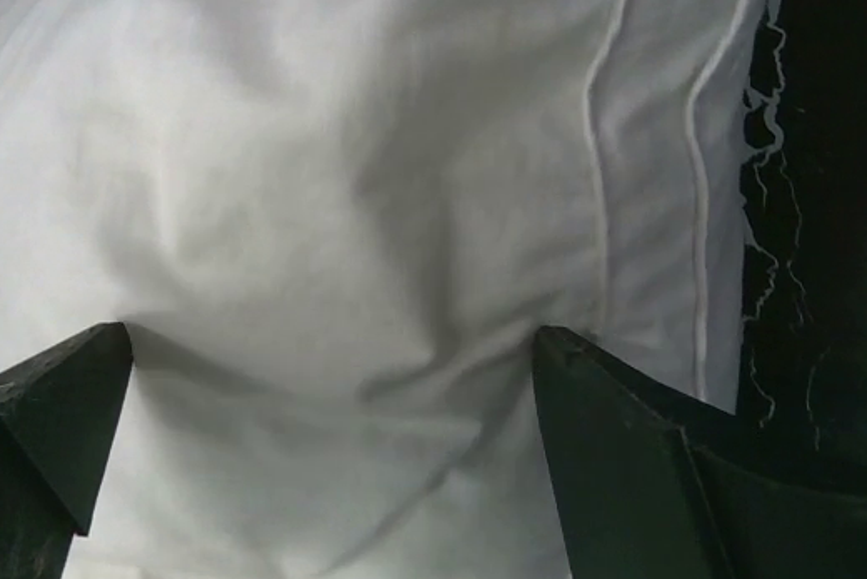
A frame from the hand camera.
how far forward along the gripper's pointing direction is the white pillow located at [325, 137] relative to the finger tips 0.013 m.
